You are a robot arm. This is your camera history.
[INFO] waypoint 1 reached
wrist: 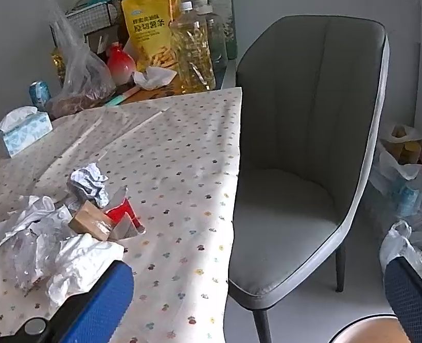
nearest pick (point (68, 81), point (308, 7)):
Point (68, 81)
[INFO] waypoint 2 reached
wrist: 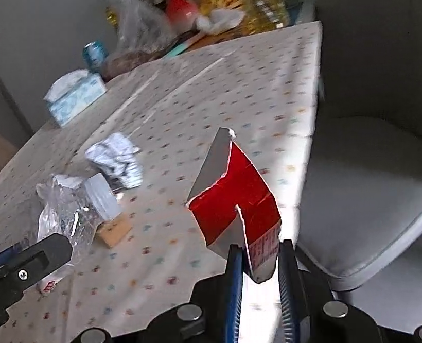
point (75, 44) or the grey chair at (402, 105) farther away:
Point (75, 44)
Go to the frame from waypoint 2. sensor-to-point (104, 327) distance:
219 mm
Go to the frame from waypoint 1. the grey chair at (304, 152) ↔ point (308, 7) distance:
558 mm
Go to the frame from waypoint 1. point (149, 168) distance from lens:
491 mm
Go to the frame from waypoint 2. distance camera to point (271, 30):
600 mm
